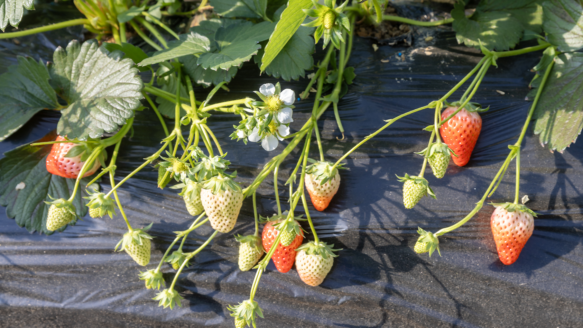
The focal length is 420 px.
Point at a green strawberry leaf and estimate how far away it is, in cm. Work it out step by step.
Pixel: (94, 89)
Opposite edges: (76, 40), (104, 131)
Apparent span = √((104 − 76)² + (131 − 40)²) = 95 px
True span ≈ 6.7 cm
Distance from the camera = focal length × true span / apparent span = 420 × 6.7 / 95 = 29.6 cm
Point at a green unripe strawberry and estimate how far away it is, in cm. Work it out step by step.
Pixel: (414, 190)
Opposite edges: (407, 208), (419, 176)
Apparent span = √((419 − 407)² + (208 − 176)²) = 34 px
True span ≈ 2.1 cm
Distance from the camera = focal length × true span / apparent span = 420 × 2.1 / 34 = 25.9 cm
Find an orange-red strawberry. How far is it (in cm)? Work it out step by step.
Pixel: (460, 132)
Opposite edges: (457, 107), (462, 165)
Apparent span = √((462 − 457)² + (165 − 107)²) = 58 px
True span ≈ 4.1 cm
Distance from the camera = focal length × true span / apparent span = 420 × 4.1 / 58 = 29.7 cm
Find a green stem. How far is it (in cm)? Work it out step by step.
Pixel: (417, 21)
Opposite edges: (382, 18), (452, 22)
Apparent span = √((452 − 382)² + (22 − 18)²) = 70 px
True span ≈ 5.7 cm
Distance from the camera = focal length × true span / apparent span = 420 × 5.7 / 70 = 34.2 cm
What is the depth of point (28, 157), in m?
0.33
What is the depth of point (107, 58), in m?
0.30
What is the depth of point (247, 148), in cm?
33.1
